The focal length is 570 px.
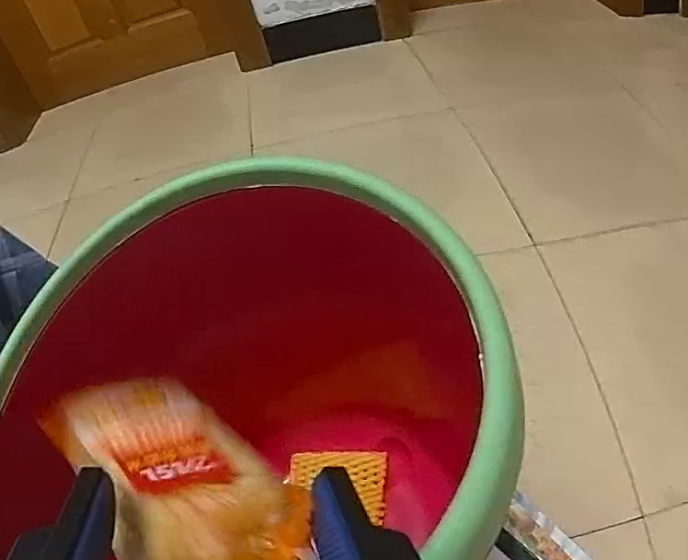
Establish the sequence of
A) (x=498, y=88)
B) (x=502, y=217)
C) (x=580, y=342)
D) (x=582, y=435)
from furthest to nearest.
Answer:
(x=498, y=88), (x=502, y=217), (x=580, y=342), (x=582, y=435)

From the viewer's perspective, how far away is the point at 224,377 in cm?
36.5

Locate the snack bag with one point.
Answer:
(188,501)

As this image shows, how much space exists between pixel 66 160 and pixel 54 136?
231 millimetres

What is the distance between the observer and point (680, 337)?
31.16 inches

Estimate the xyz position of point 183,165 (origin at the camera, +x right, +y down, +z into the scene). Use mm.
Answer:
(-390, -291, 1350)

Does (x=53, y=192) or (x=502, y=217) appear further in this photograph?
(x=53, y=192)

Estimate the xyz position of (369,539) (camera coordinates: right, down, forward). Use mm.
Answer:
(6, 43, 89)

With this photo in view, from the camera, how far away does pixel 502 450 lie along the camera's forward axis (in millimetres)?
158

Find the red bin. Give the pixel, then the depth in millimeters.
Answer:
[491, 363], 177 millimeters

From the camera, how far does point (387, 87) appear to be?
57.07 inches

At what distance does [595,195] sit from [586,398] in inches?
18.42

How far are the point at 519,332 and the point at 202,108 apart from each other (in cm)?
112.3

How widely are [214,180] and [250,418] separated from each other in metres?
0.197

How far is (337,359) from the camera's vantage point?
366 millimetres

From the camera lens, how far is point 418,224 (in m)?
0.224

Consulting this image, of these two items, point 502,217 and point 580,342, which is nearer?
point 580,342

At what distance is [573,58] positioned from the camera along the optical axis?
145.9cm

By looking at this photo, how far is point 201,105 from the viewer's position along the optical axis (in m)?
1.560
